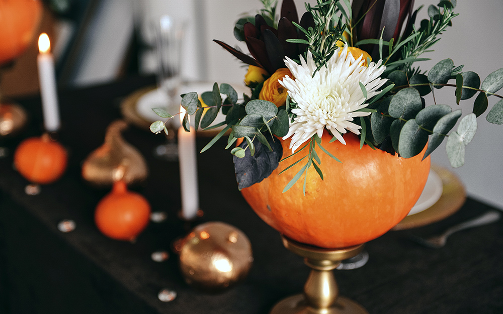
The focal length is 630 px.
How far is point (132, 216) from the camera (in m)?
0.908
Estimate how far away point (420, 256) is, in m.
0.899
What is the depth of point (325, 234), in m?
0.687
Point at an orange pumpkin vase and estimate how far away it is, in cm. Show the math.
Pixel: (340, 194)
Opposite edges: (253, 208), (425, 181)
Apparent size = √((425 − 253)² + (208 − 181)²) = 174 px
True size ≈ 18.6 cm
Distance from the camera = focal length × true size / apparent size = 630 × 18.6 / 174 = 67.3 cm
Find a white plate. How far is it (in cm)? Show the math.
Pixel: (428, 193)
Opposite edges: (413, 214), (438, 176)
Apparent size = √((438 − 413)² + (214 − 176)²) = 45 px
True size ≈ 6.9 cm
Distance from the camera = focal length × true size / apparent size = 630 × 6.9 / 45 = 96.6 cm
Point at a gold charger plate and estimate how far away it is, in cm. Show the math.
Pixel: (442, 204)
Opposite edges: (392, 229), (460, 181)
Apparent size = √((460 − 392)² + (229 − 181)²) = 83 px
True size ≈ 12.6 cm
Distance from the camera = focal length × true size / apparent size = 630 × 12.6 / 83 = 95.6 cm
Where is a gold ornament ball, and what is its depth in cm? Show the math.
Pixel: (215, 256)
Opposite edges: (180, 269), (249, 243)
Apparent size = √((249 − 180)² + (269 − 243)²) = 74 px
True size ≈ 9.5 cm
Distance from the camera = focal length × true size / apparent size = 630 × 9.5 / 74 = 80.9 cm
